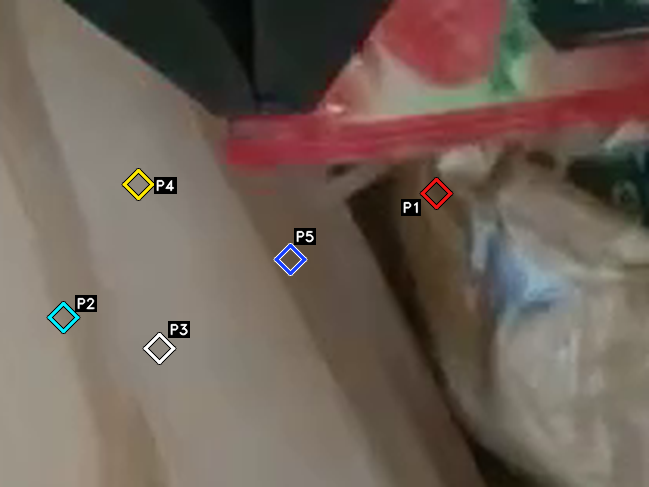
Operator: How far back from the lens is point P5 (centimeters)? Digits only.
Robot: 21.1
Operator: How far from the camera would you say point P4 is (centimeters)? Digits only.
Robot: 19.8
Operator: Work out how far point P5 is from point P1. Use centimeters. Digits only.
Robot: 6.3
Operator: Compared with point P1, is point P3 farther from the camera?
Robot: yes
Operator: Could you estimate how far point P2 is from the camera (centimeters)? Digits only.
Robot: 19.8
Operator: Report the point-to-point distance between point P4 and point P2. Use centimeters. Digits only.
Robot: 3.0
